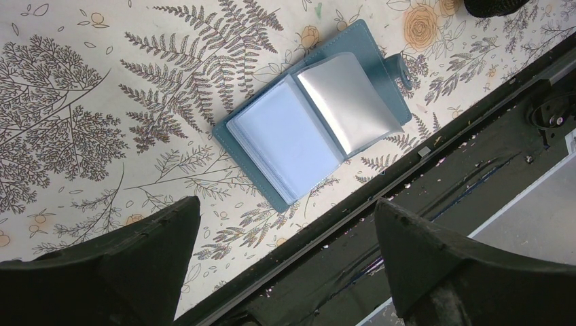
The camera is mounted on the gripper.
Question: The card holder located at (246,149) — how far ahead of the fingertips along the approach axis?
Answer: 88 mm

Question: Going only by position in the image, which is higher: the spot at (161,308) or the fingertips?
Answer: the fingertips

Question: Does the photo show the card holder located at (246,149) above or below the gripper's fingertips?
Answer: above

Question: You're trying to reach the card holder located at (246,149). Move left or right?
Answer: left

